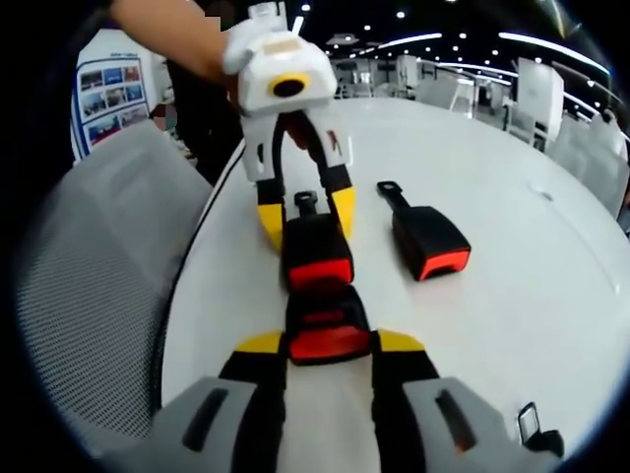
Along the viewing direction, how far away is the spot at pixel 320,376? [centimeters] approximately 11.0cm
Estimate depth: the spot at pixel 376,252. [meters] approximately 0.179m
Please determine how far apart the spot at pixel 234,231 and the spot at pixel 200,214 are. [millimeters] approximately 113mm
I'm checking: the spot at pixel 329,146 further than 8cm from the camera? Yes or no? yes
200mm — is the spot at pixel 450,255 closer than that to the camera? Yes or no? yes
